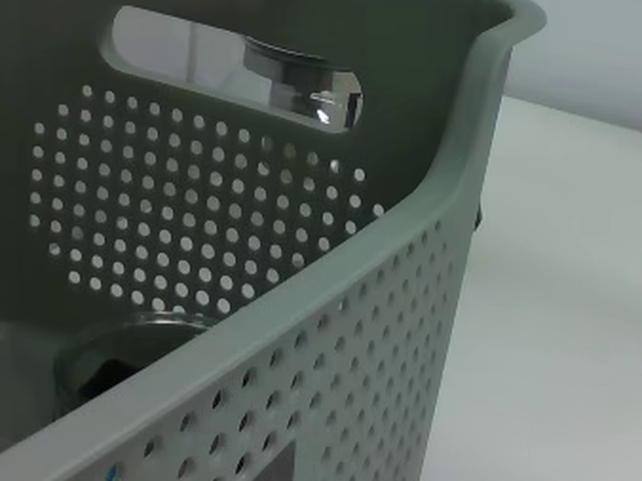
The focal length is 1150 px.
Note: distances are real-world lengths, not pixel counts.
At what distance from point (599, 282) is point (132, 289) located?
0.903ft

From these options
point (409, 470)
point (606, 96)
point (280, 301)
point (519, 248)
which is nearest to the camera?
point (280, 301)

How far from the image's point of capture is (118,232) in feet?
1.528

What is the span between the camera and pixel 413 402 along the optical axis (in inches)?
13.75

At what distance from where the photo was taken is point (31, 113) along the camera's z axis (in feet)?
1.515

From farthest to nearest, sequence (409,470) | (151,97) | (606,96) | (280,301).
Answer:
1. (606,96)
2. (151,97)
3. (409,470)
4. (280,301)

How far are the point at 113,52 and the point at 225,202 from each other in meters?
0.074

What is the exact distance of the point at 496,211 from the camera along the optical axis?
702 millimetres

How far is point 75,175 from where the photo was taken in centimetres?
46.4

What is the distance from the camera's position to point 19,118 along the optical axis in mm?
463

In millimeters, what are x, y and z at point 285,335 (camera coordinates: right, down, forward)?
(-7, 20, 241)

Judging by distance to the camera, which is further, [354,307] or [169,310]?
[169,310]

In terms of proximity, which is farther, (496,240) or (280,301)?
(496,240)

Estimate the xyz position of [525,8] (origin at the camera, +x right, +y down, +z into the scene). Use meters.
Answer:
(0.060, -0.069, 0.339)

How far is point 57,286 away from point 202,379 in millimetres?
299

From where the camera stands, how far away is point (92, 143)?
0.457 meters

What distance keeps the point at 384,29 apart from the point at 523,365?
21.0 centimetres

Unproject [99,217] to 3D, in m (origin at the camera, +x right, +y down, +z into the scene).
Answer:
(-0.089, -0.009, 0.468)

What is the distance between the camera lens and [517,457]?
46.6 cm

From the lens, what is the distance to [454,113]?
297mm

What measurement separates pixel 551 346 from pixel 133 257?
0.209 meters

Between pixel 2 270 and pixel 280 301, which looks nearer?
pixel 280 301

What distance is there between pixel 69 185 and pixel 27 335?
7.2cm
